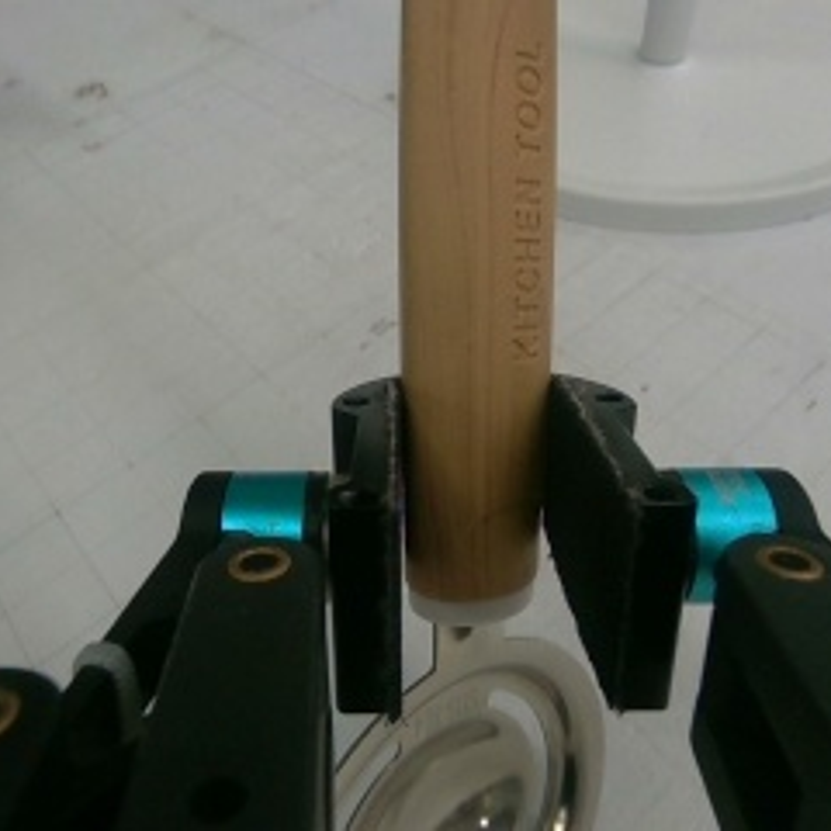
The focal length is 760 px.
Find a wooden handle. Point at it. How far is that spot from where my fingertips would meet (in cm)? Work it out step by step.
Where the fingertips would meet: pixel (456, 458), depth ~ 11.2 cm
Wooden handle: pixel (476, 109), depth ~ 9.2 cm
Ahead = object depth - fingertip depth = 9.2 - 11.2 = -2.0 cm
Right of the fingertips ~ 0.1 cm
Down from the fingertips ~ -4.4 cm
Total distance = sqrt(ahead**2 + right**2 + down**2) = sqrt((-2.0)**2 + 0.1**2 + (-4.4)**2) = 4.8 cm
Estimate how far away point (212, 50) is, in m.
0.39
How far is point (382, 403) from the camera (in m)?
0.10
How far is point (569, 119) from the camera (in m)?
0.29
